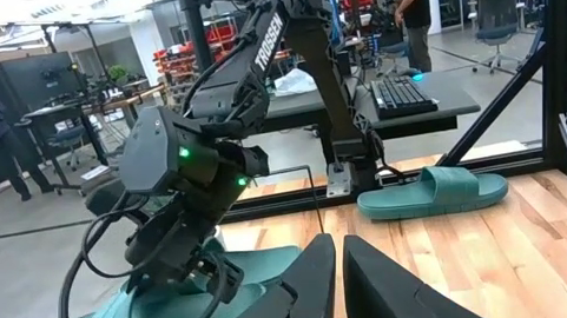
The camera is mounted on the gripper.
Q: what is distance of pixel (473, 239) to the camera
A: ~607 millimetres
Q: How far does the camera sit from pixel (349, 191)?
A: ~858 millimetres
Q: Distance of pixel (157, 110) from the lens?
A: ~329 millimetres
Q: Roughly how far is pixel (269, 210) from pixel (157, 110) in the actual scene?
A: ~634 millimetres
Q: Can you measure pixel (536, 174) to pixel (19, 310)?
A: ~2941 millimetres
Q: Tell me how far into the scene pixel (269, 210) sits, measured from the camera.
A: ~936 millimetres
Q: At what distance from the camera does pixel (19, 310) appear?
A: ~2449 millimetres
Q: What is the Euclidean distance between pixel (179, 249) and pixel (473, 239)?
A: ~481 millimetres
